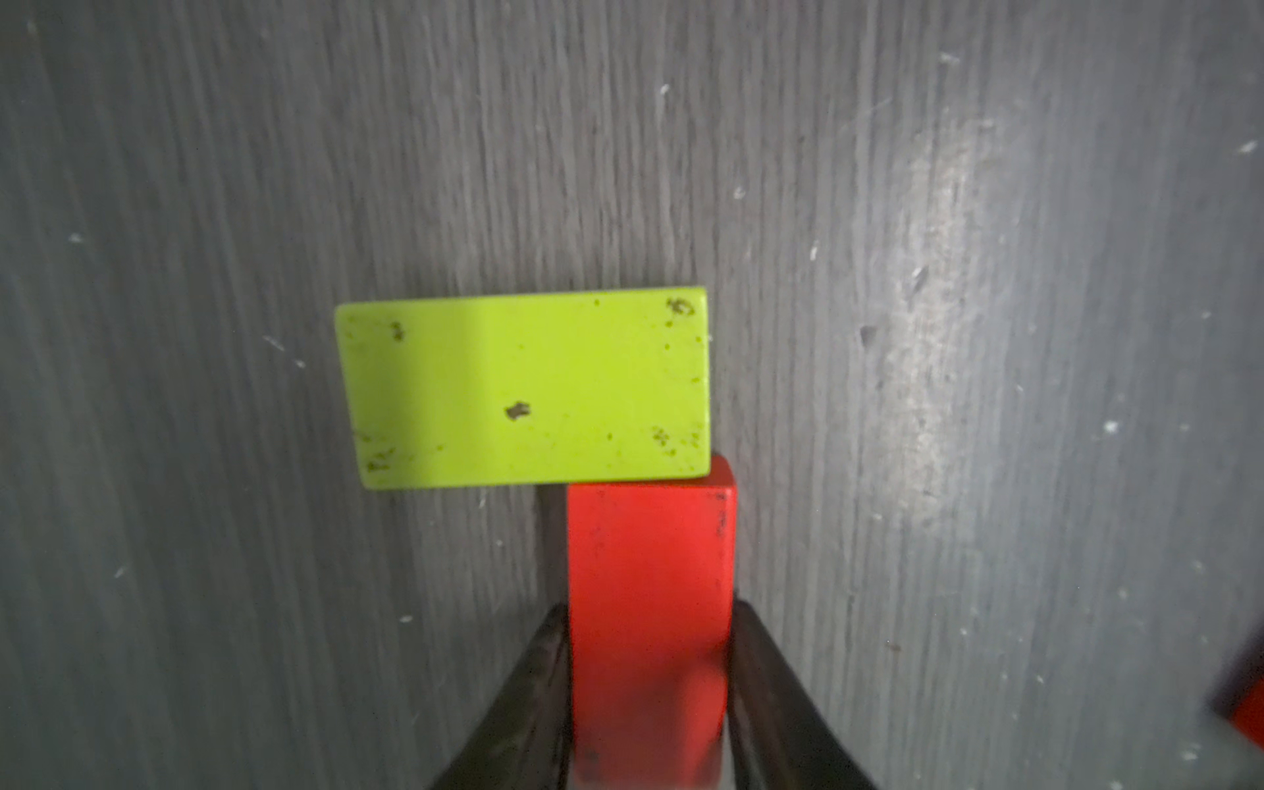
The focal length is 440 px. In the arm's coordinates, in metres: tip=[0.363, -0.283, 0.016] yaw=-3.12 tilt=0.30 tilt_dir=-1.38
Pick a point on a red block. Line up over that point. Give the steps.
Red block: pixel (647, 533)
Where the gripper would land: (645, 628)
Error right in the image ~ 0.002 m
Error up in the image ~ 0.030 m
Image right, in the arm's axes = (cos(yaw), sin(yaw)) = (cos(-3.12), sin(-3.12)) = (-1.000, -0.022)
Image up, in the arm's axes = (-sin(yaw), cos(yaw)) = (0.022, -1.000)
Move = error right * image right + error up * image up = 0.002 * (-1.000, -0.022) + 0.030 * (0.022, -1.000) = (-0.001, -0.030) m
Goal = tip + move = (0.363, -0.283) + (-0.001, -0.030) = (0.362, -0.313) m
Length of the move = sqrt((-0.001)**2 + (-0.030)**2) = 0.030 m
Lined up before moving (within 0.02 m)? 0.030 >= 0.02, so no
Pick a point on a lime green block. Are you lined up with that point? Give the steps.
Lime green block: pixel (542, 388)
Where the gripper would land: (645, 628)
Error right in the image ~ -0.015 m
Error up in the image ~ 0.053 m
Image right, in the arm's axes = (cos(yaw), sin(yaw)) = (cos(-3.12), sin(-3.12)) = (-1.000, -0.022)
Image up, in the arm's axes = (-sin(yaw), cos(yaw)) = (0.022, -1.000)
Move = error right * image right + error up * image up = -0.015 * (-1.000, -0.022) + 0.053 * (0.022, -1.000) = (0.016, -0.053) m
Goal = tip + move = (0.363, -0.283) + (0.016, -0.053) = (0.379, -0.336) m
Length of the move = sqrt(0.016**2 + (-0.053)**2) = 0.055 m
Lined up (within 0.02 m)? 0.055 >= 0.02, so no
